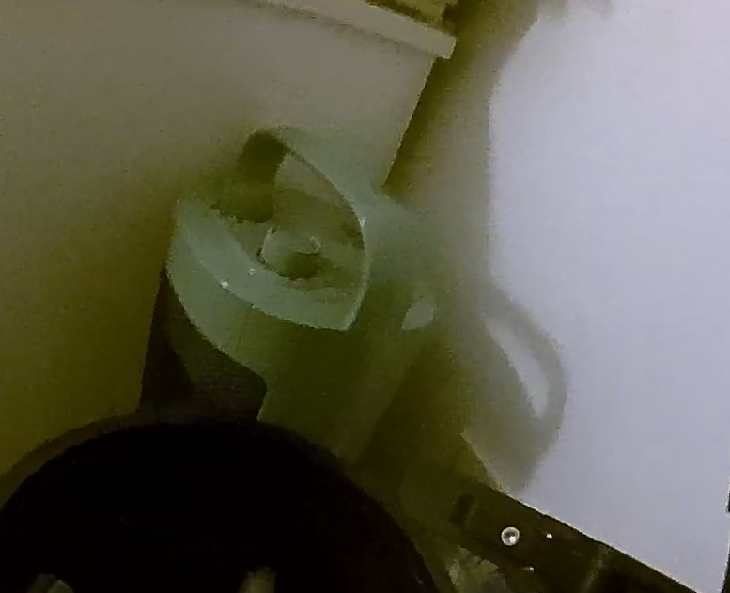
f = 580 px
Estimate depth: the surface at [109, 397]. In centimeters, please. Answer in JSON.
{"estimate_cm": 55.9}
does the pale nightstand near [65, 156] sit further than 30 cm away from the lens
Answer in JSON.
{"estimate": true}
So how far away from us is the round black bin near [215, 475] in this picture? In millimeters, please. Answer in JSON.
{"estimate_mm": 354}
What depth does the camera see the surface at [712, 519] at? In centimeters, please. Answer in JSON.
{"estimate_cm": 32.4}
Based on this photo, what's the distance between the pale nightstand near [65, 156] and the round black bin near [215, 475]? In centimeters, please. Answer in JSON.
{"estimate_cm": 27.5}
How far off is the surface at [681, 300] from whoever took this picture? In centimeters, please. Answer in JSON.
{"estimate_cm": 36.5}
